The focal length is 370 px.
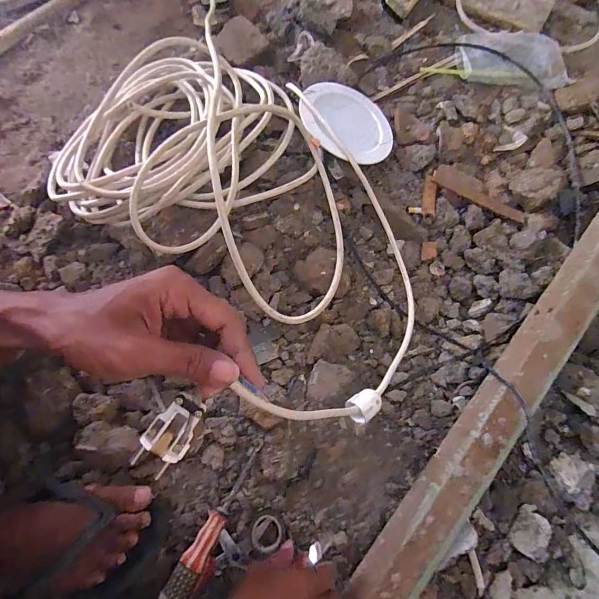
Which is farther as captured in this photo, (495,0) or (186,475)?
(495,0)

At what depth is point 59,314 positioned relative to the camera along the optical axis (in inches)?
8.58

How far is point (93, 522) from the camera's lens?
0.428 meters

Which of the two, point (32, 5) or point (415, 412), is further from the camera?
point (32, 5)

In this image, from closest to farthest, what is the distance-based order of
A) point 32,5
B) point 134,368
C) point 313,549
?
point 134,368
point 313,549
point 32,5

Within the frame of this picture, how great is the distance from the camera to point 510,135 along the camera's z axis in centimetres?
71.3

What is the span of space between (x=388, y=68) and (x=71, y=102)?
633 mm

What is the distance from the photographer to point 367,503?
1.656ft

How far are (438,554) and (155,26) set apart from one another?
1064mm

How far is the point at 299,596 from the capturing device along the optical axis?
1.199 ft

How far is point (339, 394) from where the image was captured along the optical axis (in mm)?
510

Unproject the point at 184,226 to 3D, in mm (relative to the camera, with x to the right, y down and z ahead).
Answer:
(-183, -117, 586)

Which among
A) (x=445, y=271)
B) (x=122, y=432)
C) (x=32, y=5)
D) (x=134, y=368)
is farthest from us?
(x=32, y=5)

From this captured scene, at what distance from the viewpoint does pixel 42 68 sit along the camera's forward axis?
73.4cm

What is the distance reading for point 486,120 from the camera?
0.718m

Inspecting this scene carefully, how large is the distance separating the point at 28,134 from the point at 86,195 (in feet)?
0.973

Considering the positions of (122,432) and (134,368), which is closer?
(134,368)

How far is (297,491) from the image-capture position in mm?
493

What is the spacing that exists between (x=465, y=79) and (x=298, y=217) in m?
0.461

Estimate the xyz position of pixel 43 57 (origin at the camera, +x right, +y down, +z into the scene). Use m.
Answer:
(-0.518, -0.490, 0.744)

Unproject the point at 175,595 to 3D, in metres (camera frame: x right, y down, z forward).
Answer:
(-0.141, 0.334, 0.416)

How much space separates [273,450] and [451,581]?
281mm

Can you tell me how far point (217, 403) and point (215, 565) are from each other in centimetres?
19.4
